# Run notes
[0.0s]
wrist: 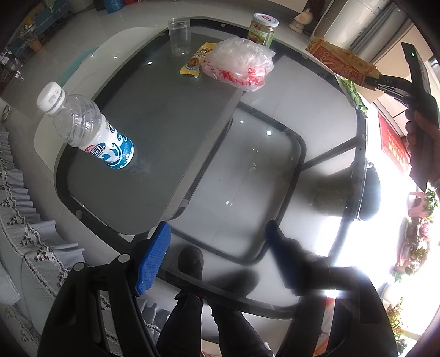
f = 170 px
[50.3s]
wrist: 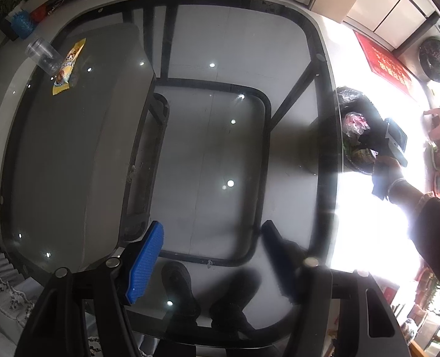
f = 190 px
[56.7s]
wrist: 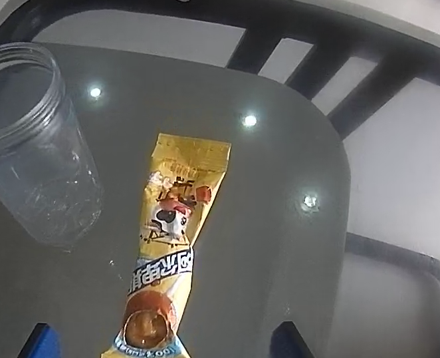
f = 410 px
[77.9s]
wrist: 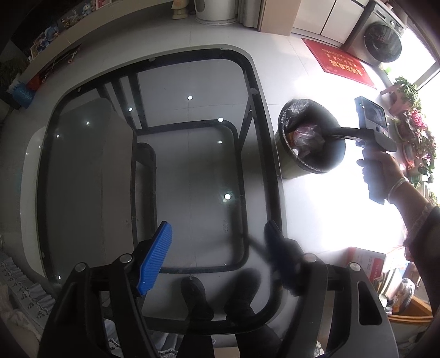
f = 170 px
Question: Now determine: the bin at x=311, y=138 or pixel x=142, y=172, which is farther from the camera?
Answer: Pixel x=142, y=172

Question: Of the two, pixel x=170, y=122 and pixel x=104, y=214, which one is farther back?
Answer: Pixel x=170, y=122

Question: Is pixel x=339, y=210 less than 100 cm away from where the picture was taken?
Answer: Yes

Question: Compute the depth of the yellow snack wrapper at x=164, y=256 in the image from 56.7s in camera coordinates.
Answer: About 18.0 cm

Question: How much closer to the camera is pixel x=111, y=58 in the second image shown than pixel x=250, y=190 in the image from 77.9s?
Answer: 44.6 cm

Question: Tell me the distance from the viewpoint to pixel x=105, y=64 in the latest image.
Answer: About 92.5 cm

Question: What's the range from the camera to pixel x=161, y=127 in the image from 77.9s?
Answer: About 76.2 cm

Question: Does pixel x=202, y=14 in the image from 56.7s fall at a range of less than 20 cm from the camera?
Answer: No

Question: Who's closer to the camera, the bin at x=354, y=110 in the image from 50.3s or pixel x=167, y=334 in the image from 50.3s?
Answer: Pixel x=167, y=334 in the image from 50.3s

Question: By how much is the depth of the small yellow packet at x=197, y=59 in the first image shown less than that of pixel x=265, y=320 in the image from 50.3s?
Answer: 32.7 cm

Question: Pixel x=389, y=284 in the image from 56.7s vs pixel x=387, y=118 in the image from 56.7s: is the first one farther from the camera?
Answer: Yes

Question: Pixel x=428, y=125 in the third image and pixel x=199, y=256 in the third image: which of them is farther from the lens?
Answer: Pixel x=428, y=125 in the third image

